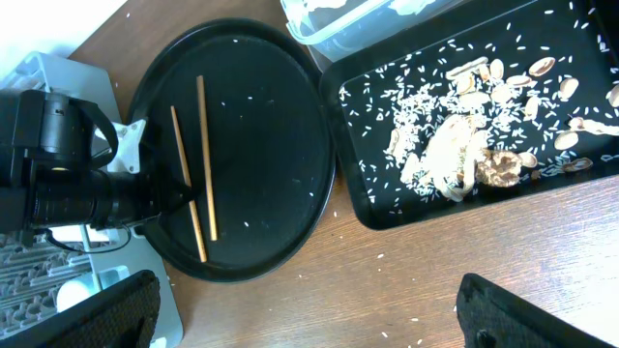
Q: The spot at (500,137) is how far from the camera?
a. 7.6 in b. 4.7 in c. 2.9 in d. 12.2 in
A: d. 12.2 in
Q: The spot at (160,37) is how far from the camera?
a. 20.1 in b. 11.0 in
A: a. 20.1 in
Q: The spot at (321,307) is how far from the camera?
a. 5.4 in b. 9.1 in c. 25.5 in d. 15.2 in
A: d. 15.2 in
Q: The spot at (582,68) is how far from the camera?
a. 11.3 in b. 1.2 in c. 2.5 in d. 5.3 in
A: a. 11.3 in
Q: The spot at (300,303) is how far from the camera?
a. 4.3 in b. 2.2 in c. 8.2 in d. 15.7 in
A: d. 15.7 in
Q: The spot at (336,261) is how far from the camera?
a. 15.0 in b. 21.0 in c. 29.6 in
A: a. 15.0 in
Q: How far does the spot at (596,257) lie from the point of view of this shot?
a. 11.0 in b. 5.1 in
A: a. 11.0 in
